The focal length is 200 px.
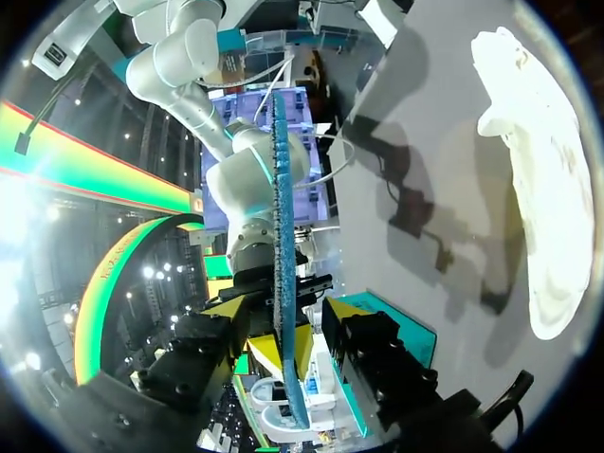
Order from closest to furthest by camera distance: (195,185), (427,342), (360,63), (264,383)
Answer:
(427,342)
(360,63)
(264,383)
(195,185)

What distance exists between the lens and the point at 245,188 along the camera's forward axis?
301 millimetres

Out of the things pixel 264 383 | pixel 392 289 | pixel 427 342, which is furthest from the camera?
pixel 264 383

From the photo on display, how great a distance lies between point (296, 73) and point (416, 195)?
17.511 ft

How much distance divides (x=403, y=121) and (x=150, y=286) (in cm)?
625.5

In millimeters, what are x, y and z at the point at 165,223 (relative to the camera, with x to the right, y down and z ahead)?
(-3673, -83, 4518)

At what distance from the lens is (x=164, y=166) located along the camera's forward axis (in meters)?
5.158

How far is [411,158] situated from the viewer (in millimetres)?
345

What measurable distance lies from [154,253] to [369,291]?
235.66 inches

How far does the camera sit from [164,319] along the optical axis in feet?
14.994

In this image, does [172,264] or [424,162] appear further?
[172,264]

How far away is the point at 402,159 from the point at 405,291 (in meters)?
0.303

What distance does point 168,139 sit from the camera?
5182mm

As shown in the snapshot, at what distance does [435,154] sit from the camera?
0.274 metres

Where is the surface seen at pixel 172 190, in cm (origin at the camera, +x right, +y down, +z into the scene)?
(-382.5, -105.1, 497.6)

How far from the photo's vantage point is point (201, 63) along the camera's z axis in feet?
0.754

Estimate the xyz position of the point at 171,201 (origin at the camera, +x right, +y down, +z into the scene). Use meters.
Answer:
(-3.842, -0.738, 4.982)

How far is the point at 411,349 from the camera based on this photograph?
283 millimetres

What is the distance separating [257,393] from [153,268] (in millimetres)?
4865

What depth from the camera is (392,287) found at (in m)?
0.484

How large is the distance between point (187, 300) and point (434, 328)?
7537 millimetres

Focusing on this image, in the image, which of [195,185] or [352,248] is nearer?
[352,248]

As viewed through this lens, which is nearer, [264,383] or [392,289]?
[392,289]
